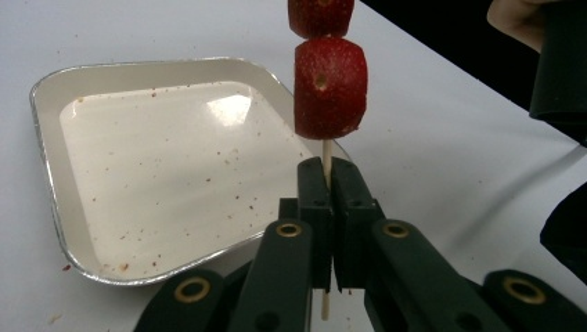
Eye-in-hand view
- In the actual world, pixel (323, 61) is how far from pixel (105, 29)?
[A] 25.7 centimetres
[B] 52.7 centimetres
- [A] 25.7 centimetres
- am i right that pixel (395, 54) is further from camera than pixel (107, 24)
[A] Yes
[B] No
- [A] Yes
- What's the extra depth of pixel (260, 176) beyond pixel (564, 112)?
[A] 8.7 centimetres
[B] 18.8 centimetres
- [A] 8.7 centimetres
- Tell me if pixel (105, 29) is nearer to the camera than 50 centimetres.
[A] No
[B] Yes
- [B] Yes
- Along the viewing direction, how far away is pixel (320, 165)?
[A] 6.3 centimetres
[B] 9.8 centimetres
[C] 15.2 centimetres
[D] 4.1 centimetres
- [B] 9.8 centimetres
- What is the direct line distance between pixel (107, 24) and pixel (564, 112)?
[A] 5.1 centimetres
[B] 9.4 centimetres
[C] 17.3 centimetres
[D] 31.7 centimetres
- [D] 31.7 centimetres
